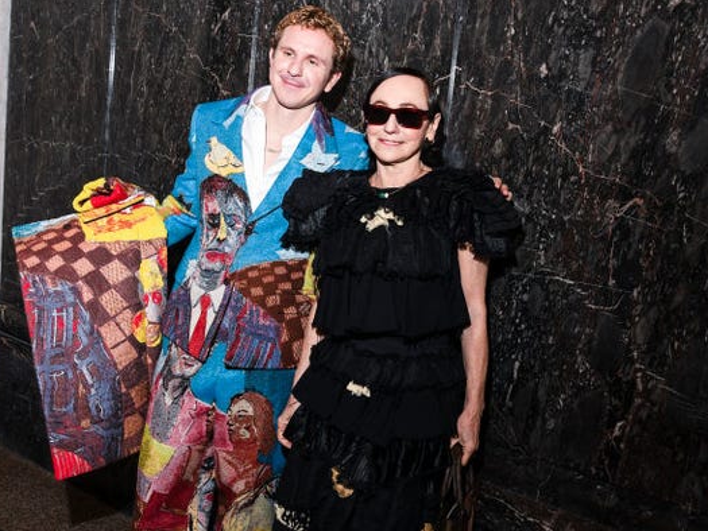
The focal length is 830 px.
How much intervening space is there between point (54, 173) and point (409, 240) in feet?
9.12

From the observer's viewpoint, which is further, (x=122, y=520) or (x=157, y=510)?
(x=122, y=520)

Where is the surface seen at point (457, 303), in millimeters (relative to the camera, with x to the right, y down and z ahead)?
(288, 107, 2278)

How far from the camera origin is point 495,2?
8.95ft

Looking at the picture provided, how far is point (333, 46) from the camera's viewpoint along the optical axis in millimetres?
2656

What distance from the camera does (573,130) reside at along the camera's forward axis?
2.54 meters

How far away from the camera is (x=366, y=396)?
2.30 meters

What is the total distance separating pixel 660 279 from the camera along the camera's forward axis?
2.37 meters

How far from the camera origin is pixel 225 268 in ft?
8.98

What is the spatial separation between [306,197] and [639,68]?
3.43ft

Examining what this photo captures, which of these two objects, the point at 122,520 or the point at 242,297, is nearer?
the point at 242,297

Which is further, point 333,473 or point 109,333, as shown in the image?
point 109,333

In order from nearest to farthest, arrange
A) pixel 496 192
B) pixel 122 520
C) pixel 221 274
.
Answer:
1. pixel 496 192
2. pixel 221 274
3. pixel 122 520

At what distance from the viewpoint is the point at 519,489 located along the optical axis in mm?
2688

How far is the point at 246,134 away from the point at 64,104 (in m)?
2.00

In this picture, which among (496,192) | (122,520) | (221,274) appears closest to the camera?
(496,192)

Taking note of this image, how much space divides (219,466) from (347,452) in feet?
2.27

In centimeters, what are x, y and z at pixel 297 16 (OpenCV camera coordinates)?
(-17, -77, 263)

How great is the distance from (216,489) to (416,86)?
1572 mm

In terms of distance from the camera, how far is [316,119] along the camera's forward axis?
8.91 feet

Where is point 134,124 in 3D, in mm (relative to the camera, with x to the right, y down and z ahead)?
(-1016, -651, 3974)

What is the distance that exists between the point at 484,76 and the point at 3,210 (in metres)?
3.18

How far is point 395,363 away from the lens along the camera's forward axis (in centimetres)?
227
